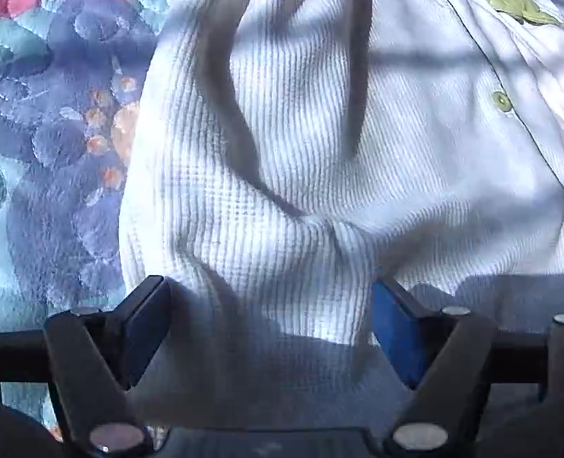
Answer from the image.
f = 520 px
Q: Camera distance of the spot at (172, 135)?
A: About 17.7 centimeters.
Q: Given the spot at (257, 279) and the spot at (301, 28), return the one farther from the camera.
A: The more distant is the spot at (301, 28).
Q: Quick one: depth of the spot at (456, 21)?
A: Its depth is about 34.9 centimeters.
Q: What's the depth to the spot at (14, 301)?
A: The spot at (14, 301) sits about 14.6 centimeters away.
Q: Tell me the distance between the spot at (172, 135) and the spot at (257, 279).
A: Close to 5.8 centimeters.
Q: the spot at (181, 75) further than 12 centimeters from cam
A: yes
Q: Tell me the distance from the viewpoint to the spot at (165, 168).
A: Its depth is about 17.1 centimeters.
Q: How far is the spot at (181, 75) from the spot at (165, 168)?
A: About 4.3 centimeters, straight-line.
